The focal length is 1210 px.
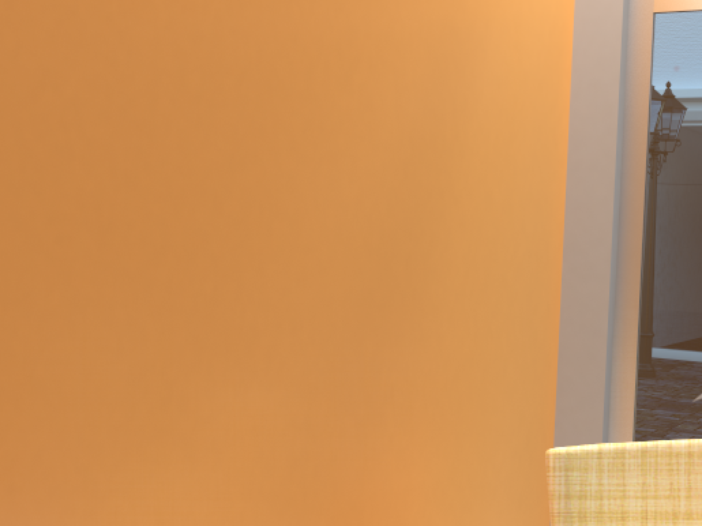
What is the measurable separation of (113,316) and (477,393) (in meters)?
2.01

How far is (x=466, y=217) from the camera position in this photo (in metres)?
4.11

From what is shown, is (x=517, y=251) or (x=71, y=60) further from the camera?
(x=517, y=251)

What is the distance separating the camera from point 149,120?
260 cm

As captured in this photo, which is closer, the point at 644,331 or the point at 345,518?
the point at 345,518

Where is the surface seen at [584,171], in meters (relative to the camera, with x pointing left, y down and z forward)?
(-0.94, -0.37, 4.94)

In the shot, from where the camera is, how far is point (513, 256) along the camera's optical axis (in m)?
4.50

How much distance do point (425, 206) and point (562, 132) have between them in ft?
4.20

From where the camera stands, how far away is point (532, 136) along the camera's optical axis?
4.61m

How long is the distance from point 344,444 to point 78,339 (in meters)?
1.19

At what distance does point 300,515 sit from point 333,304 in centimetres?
58

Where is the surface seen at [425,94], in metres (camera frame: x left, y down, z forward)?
(-0.23, -0.53, 3.79)

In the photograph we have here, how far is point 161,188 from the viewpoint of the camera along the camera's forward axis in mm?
2646

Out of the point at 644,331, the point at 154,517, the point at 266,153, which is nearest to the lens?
the point at 154,517

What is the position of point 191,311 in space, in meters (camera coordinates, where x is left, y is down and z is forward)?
(0.37, 0.11, 2.77)

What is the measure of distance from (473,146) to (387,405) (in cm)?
100

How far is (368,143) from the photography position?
11.4 ft

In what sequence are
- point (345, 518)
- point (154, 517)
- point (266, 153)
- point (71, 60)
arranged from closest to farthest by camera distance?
point (71, 60), point (154, 517), point (266, 153), point (345, 518)

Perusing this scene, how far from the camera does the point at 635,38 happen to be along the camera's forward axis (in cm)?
491

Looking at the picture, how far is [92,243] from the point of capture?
2455mm

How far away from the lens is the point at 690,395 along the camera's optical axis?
15.8 feet

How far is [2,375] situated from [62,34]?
0.67 meters

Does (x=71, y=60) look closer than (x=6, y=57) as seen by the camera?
No
